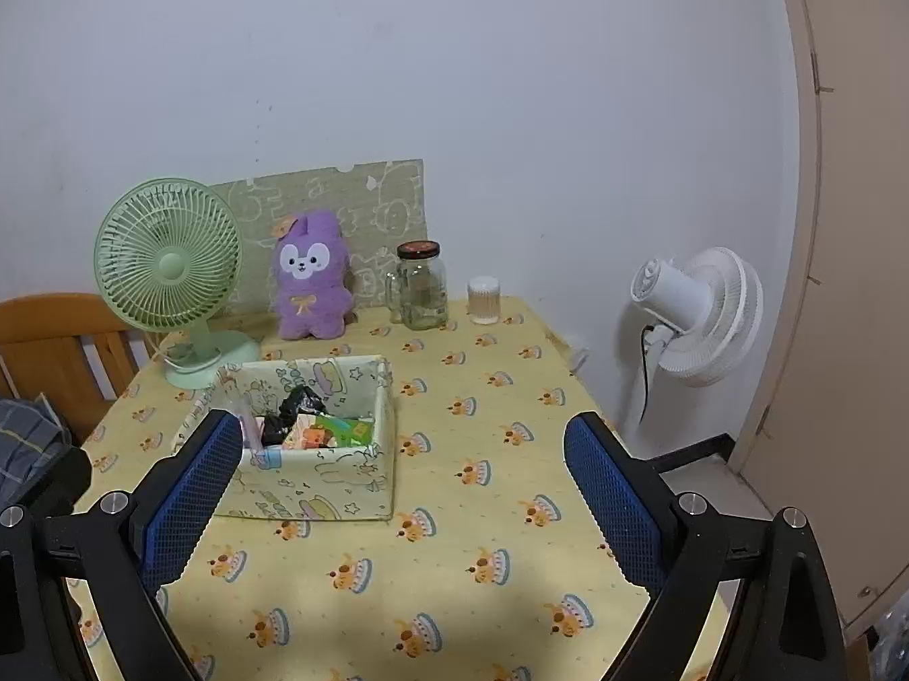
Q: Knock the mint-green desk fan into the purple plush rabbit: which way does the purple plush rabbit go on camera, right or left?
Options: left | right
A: right
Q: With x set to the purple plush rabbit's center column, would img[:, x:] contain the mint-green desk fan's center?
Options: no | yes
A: no
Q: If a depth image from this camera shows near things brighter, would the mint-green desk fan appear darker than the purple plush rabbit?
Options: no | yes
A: no
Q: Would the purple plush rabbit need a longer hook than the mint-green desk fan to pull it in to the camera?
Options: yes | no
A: yes
